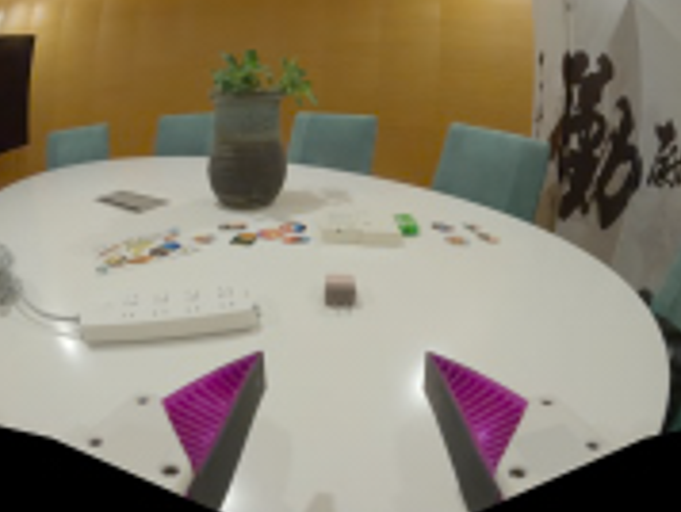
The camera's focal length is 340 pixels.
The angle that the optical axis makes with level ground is 25°.
